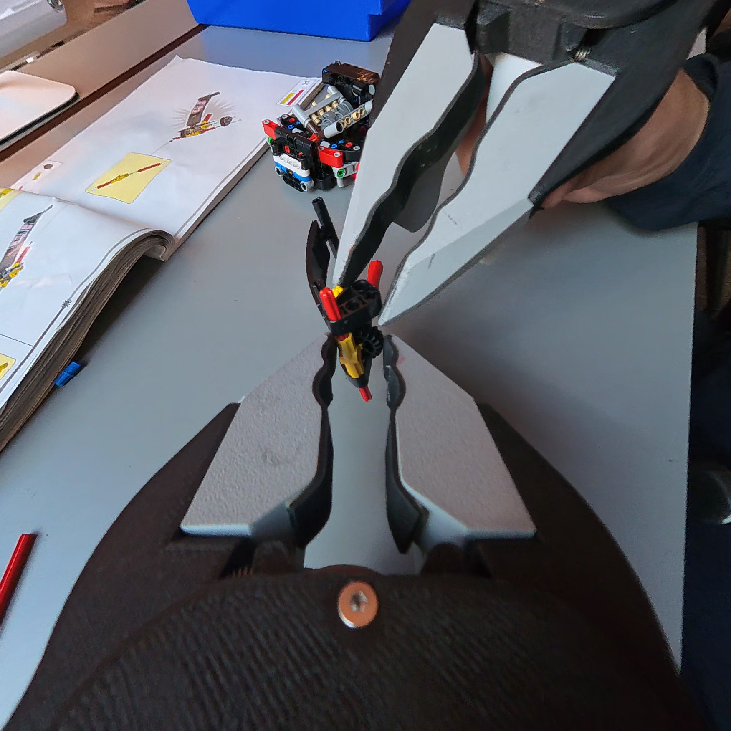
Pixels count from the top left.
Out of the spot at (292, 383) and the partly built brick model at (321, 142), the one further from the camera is the partly built brick model at (321, 142).
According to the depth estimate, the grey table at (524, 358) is 18.9 centimeters from the camera.
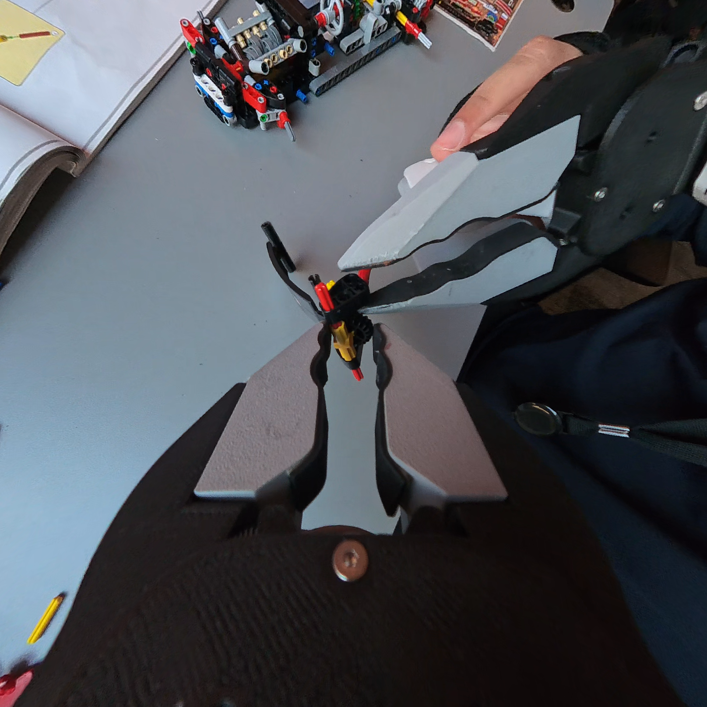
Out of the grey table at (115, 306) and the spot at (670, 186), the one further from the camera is the grey table at (115, 306).
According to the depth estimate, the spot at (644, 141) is 11.7 centimeters from the camera.
